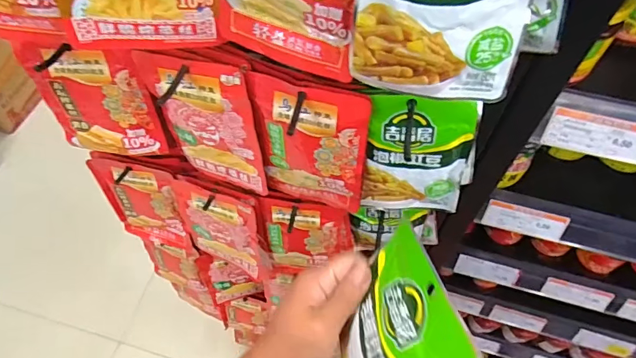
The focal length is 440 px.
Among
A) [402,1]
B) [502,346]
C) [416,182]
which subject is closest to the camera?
[402,1]

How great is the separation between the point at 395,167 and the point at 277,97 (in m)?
0.131

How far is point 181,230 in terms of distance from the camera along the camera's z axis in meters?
0.617

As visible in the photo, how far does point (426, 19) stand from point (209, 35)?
6.94 inches

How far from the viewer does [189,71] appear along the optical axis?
0.381 m

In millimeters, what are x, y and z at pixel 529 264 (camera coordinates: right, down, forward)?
(326, 131, 681)

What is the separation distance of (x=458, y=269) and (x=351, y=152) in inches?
15.97

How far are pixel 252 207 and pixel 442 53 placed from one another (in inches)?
11.50

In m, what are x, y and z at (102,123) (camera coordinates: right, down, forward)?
(-0.222, -0.058, 0.457)

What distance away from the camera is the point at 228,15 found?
341 mm

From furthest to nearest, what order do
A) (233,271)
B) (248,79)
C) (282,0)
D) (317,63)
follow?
(233,271)
(248,79)
(317,63)
(282,0)

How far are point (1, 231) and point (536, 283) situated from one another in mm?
1883

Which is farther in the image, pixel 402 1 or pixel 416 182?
pixel 416 182

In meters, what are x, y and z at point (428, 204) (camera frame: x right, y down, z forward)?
(0.117, 0.027, 0.469)

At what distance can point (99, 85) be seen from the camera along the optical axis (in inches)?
16.53

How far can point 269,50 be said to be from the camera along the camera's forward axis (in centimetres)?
35.0

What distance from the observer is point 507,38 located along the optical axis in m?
0.286

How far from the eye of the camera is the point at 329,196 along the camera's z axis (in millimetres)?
474

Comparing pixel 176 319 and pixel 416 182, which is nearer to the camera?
pixel 416 182

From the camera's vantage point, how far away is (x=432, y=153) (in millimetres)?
400

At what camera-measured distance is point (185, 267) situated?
0.709 m

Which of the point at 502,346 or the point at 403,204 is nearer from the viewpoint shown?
the point at 403,204

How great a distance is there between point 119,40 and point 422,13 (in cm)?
23.6
